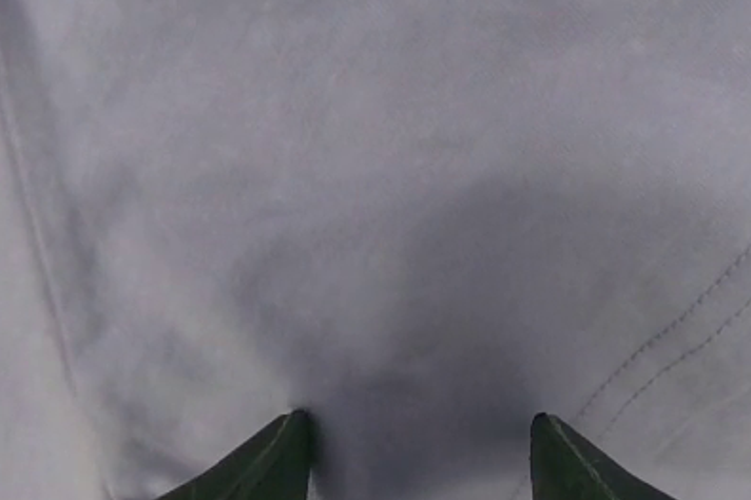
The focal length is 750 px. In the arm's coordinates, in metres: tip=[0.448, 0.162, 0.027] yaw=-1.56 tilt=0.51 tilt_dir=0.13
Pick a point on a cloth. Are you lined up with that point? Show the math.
Cloth: at (423, 160)
Going straight down, the gripper lands at: (420, 412)
Offset right in the image ≈ 0.001 m
Offset up in the image ≈ 0.052 m
Image right, in the arm's axes = (cos(yaw), sin(yaw)) = (cos(-1.56), sin(-1.56)) = (0.011, -1.000)
Image up, in the arm's axes = (-sin(yaw), cos(yaw)) = (1.000, 0.011)
Move = offset right × image right + offset up × image up = 0.001 × (0.011, -1.000) + 0.052 × (1.000, 0.011) = (0.052, 0.000) m
Goal = tip + move = (0.448, 0.162) + (0.052, 0.000) = (0.500, 0.162) m
Distance to move = √(0.052² + 0.000²) = 0.052 m
Lined up (within 0.02 m)? 0.052 ≥ 0.02, so no
